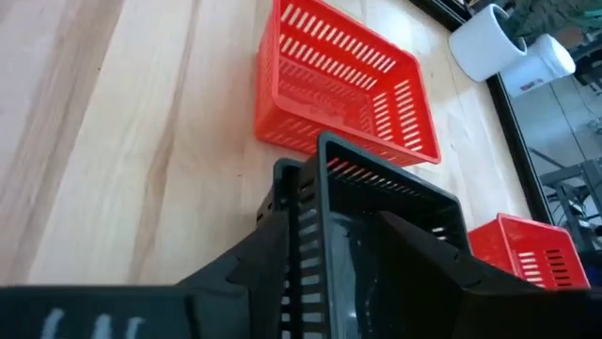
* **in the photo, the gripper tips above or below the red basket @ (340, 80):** below
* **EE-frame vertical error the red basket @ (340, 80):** up: 3.5 centimetres
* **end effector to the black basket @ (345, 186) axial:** 7.4 centimetres
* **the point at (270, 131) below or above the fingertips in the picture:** above
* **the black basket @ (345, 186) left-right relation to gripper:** right
